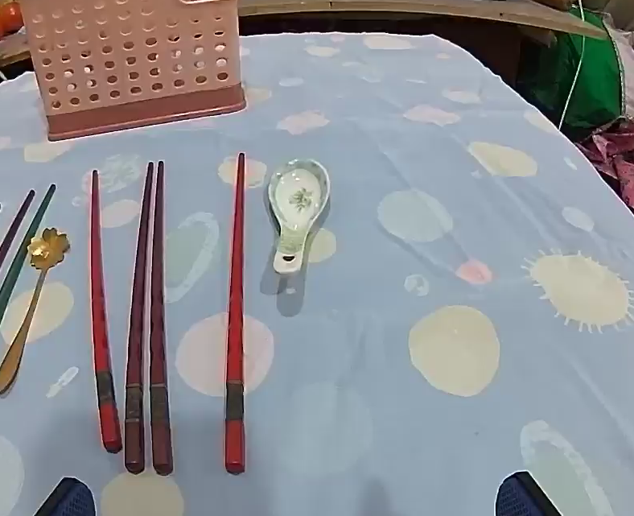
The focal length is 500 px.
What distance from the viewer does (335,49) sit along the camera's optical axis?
0.573m

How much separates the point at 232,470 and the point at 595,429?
159mm

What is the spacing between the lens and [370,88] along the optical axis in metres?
0.465

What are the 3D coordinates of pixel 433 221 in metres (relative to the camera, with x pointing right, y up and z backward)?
(0.070, 0.023, -0.297)

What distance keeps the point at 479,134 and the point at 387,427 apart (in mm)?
283

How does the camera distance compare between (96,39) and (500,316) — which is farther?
(96,39)

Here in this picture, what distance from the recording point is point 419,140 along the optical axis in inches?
14.77

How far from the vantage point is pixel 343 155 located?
1.162ft

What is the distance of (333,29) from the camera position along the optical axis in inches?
30.82

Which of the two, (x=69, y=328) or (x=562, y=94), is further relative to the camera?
(x=562, y=94)

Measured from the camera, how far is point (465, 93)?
46.7 centimetres

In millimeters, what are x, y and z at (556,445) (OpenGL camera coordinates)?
(103, -75, -184)

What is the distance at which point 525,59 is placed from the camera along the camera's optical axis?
93.2 centimetres

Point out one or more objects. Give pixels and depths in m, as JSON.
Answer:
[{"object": "gold flower-shaped spoon", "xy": [30, 308], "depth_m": 0.247}, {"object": "pink perforated utensil holder", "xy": [136, 45], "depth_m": 0.373}, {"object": "white ceramic spoon", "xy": [299, 208], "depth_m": 0.305}]

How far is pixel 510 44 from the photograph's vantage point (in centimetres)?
87.1

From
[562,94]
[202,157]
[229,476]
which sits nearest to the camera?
[229,476]

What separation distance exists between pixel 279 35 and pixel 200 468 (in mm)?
588

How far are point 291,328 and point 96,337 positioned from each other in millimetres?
97
